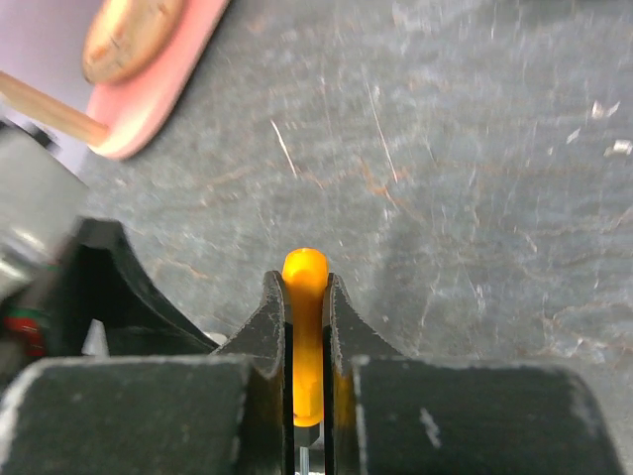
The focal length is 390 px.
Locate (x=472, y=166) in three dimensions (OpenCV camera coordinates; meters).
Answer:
(0.096, -0.044, 0.238)

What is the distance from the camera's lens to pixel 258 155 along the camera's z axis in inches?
13.67

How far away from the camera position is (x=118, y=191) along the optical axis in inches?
18.38

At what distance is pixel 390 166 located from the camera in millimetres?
269

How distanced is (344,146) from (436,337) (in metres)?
0.155

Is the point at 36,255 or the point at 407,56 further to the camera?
the point at 407,56

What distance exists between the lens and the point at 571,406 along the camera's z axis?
3.3 cm

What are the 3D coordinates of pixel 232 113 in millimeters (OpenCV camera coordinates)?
(-84, -124, 387)

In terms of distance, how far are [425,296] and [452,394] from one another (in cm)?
20.5

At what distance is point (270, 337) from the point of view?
0.304 feet

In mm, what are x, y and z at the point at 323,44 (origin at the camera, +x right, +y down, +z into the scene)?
(6, -172, 343)

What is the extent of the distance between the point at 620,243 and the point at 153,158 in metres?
0.435

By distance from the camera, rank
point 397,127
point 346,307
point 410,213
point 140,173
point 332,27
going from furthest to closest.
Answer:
point 140,173 → point 332,27 → point 397,127 → point 410,213 → point 346,307

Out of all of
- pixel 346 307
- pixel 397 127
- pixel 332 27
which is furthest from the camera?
pixel 332 27

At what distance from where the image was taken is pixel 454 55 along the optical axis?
0.876 ft

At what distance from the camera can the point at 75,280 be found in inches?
6.12

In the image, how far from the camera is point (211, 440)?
3.2 cm

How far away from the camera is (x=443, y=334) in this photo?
219mm

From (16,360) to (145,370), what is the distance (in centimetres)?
12.6

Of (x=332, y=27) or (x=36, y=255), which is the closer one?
(x=36, y=255)

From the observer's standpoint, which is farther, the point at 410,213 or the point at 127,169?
the point at 127,169

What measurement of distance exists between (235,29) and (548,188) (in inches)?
14.59

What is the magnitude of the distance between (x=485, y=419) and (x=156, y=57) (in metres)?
0.515
